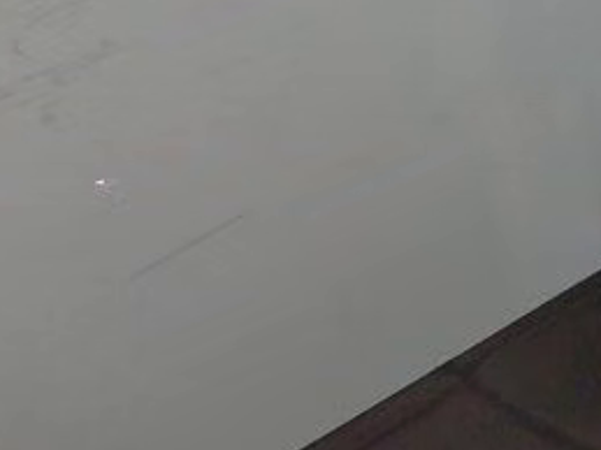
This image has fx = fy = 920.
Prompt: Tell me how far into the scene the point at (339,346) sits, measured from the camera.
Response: 0.863m

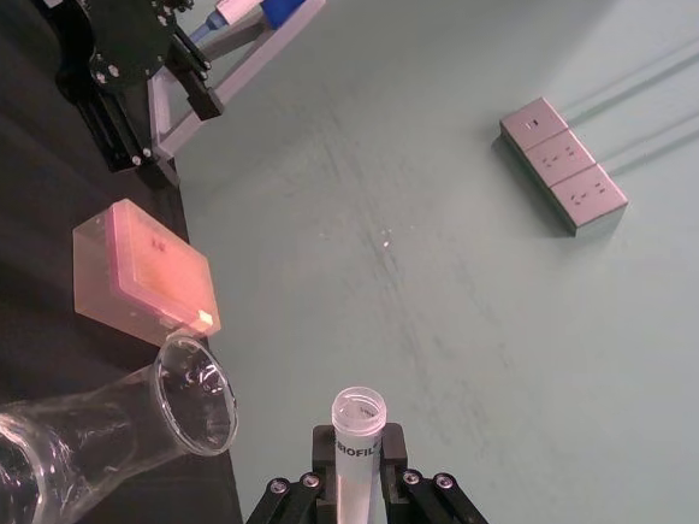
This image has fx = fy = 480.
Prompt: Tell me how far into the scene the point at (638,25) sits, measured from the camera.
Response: 0.900m

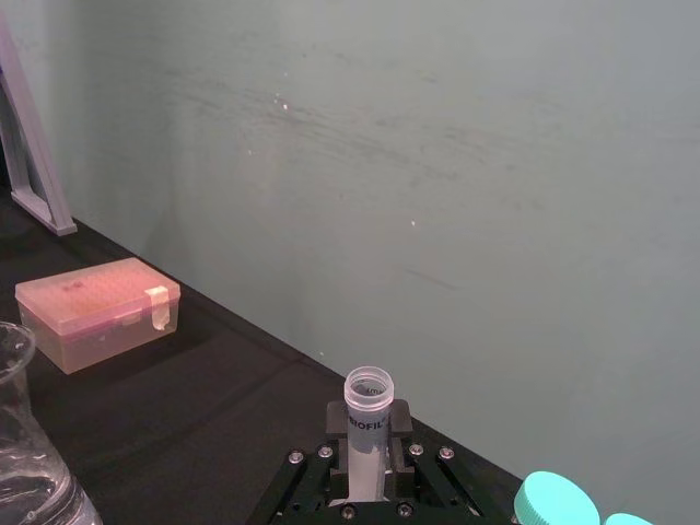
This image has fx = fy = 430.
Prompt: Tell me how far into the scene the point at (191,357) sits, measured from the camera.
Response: 0.424m

